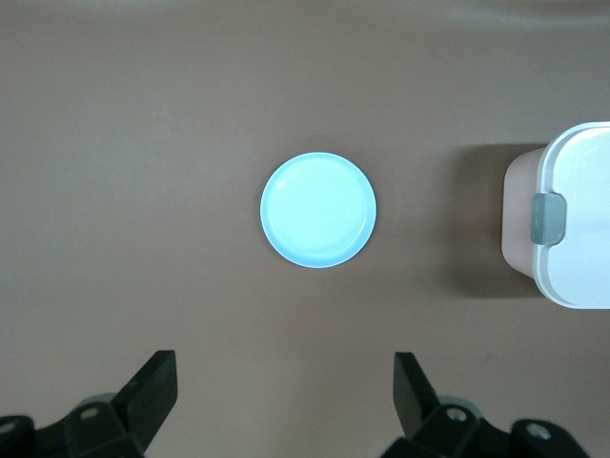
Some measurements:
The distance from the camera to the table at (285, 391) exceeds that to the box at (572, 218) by 18.7 cm.
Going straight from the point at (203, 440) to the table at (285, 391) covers 17.5 cm.
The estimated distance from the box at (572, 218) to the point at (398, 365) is 44.1 cm.
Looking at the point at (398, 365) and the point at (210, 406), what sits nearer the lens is the point at (398, 365).
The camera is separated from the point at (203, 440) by 65.7 cm.
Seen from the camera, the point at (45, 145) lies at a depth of 59.5 cm.
